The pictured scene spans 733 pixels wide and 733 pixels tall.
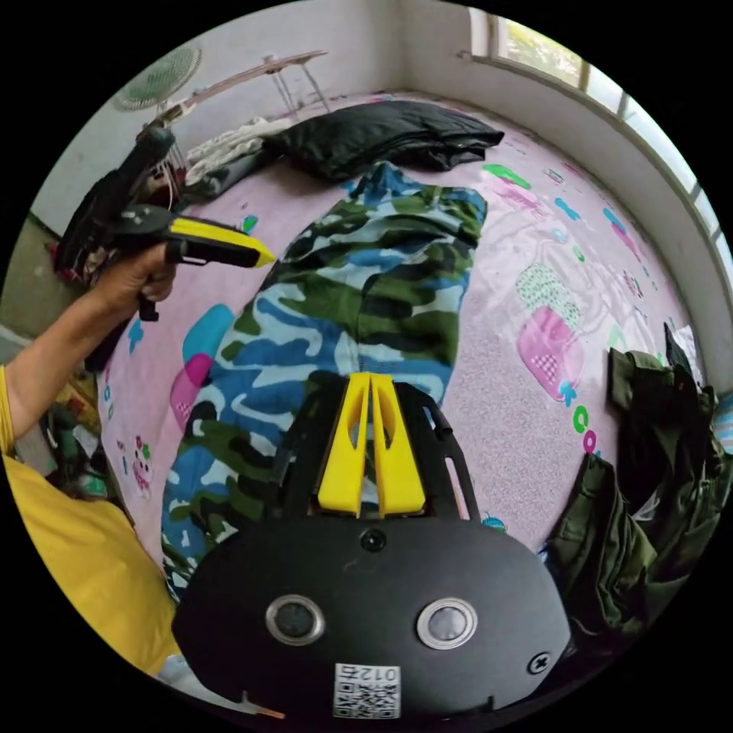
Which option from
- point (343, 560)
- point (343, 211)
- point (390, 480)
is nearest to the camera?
point (343, 560)

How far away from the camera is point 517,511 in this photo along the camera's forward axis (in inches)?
8.58

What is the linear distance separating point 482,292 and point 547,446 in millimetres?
244

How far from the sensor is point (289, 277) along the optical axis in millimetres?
283

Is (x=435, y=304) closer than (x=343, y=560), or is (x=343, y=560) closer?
(x=343, y=560)

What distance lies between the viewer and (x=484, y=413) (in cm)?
24.8

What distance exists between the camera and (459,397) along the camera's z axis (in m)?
0.255

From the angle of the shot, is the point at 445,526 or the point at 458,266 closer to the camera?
the point at 445,526

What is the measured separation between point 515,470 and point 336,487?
0.283m

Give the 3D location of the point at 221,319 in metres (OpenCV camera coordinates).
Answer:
(-0.244, -0.091, 0.298)

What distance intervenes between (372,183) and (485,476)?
0.517 metres

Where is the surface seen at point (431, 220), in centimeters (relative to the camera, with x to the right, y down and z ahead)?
(9.7, -23.5, 26.8)

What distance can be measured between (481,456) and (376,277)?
271mm

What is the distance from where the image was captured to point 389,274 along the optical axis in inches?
10.56

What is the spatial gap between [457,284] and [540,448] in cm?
25.3

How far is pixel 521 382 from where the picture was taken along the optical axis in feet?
0.821

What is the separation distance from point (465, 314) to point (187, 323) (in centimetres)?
47.5

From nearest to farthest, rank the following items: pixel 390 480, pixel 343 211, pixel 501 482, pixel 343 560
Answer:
pixel 343 560 < pixel 390 480 < pixel 501 482 < pixel 343 211

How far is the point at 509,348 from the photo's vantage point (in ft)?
0.853

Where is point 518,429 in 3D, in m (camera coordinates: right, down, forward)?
(0.200, 0.073, 0.239)

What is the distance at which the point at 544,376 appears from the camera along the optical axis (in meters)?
0.249

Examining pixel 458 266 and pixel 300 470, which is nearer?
pixel 300 470

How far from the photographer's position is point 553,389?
0.243 meters
